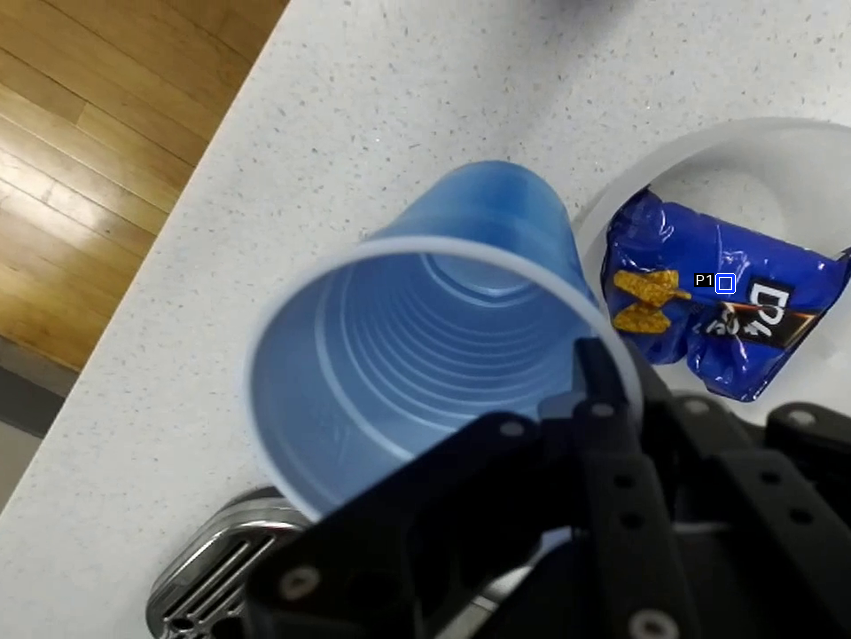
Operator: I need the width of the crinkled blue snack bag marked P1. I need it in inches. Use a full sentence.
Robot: Edge to edge, the crinkled blue snack bag marked P1 spans 4.8 inches.
